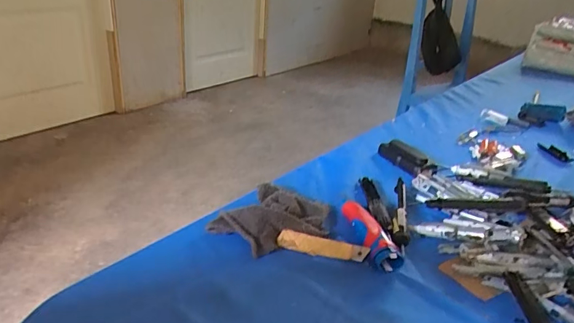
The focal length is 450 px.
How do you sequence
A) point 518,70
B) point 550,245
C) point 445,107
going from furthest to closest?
point 518,70 > point 445,107 > point 550,245

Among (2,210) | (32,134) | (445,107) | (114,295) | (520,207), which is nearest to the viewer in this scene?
(114,295)

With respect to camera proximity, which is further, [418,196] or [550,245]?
[418,196]

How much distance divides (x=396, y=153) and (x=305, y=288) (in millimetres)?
362

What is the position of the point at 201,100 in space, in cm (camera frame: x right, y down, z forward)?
(-52.0, -37.4, 275.2)

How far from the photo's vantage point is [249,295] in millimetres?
480

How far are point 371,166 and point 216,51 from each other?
2196 millimetres

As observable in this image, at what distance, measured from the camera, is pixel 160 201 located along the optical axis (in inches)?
71.00

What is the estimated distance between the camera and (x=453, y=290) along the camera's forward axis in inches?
19.93

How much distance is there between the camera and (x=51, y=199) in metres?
1.749

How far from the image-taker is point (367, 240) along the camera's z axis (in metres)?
0.538

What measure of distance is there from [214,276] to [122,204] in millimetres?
1345

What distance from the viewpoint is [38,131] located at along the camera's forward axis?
2.223 meters

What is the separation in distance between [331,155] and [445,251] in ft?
0.914

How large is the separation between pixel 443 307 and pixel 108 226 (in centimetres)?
137.3

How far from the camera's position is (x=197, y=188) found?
187.7cm

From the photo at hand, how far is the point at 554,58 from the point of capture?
1.383 metres

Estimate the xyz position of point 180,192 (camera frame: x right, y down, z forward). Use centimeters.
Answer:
(-43.4, 12.7, 184.3)

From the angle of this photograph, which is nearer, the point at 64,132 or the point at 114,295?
the point at 114,295

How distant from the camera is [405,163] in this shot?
0.755 meters

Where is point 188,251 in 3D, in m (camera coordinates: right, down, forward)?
(-0.119, 0.109, 0.546)

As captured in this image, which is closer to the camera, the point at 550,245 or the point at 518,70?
the point at 550,245

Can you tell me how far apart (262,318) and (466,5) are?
5.482 feet
